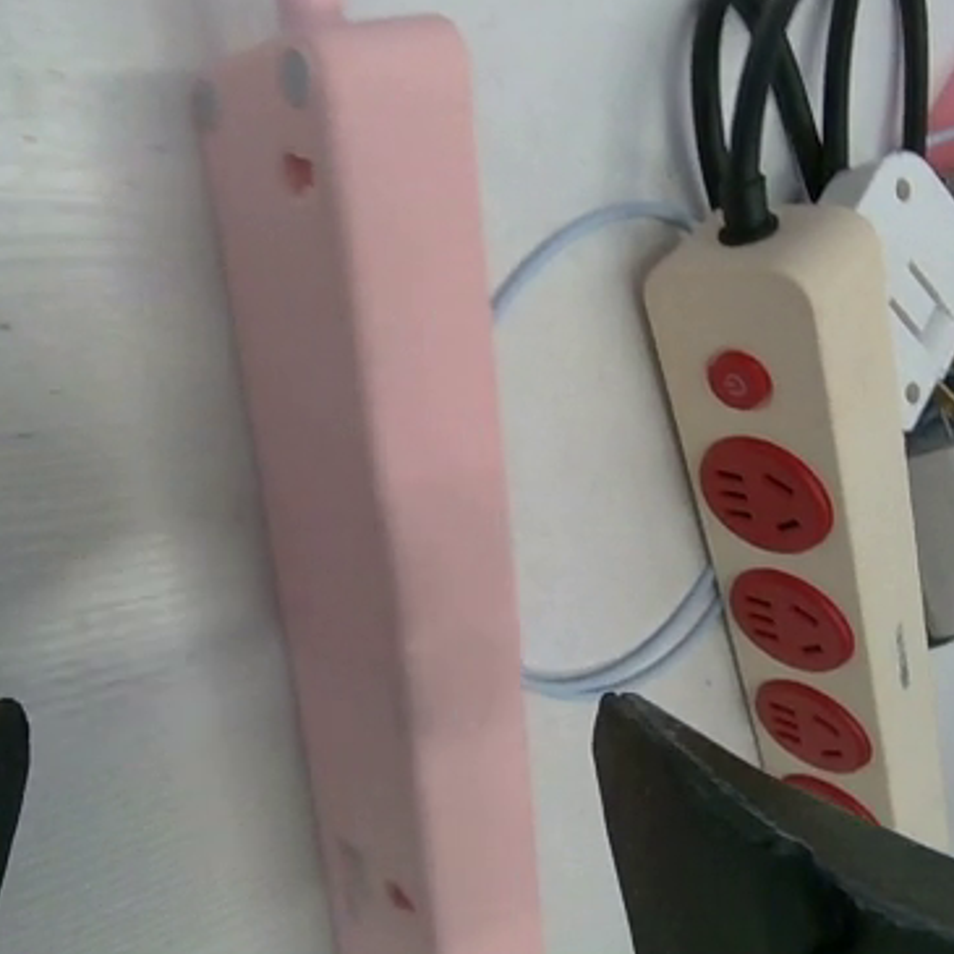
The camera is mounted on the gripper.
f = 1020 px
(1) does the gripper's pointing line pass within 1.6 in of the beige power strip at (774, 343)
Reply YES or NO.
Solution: NO
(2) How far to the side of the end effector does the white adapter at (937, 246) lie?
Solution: Right 16.3 cm
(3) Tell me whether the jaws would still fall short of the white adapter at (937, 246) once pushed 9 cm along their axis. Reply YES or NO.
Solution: YES
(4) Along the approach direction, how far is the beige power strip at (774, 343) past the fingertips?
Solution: 10.7 cm
